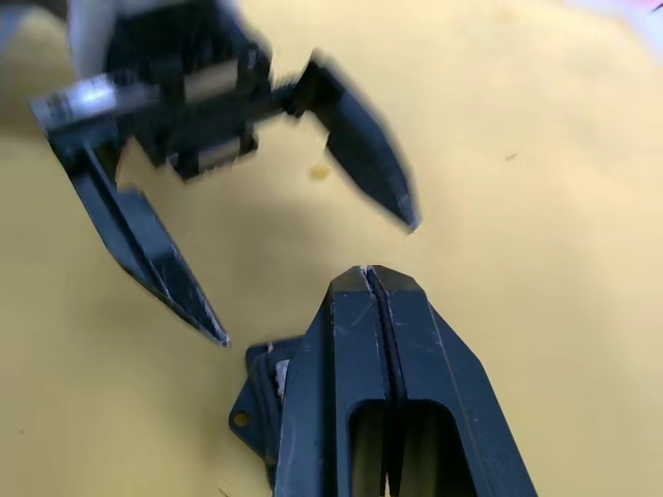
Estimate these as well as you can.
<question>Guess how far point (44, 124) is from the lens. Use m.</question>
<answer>About 0.118 meters.</answer>
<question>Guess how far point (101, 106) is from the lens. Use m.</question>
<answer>About 0.123 meters.</answer>
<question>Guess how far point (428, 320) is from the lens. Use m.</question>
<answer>About 0.071 meters.</answer>
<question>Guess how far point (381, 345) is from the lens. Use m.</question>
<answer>About 0.067 meters.</answer>
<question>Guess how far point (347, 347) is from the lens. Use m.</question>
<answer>About 0.065 meters.</answer>
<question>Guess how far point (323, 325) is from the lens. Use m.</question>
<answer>About 0.072 meters.</answer>
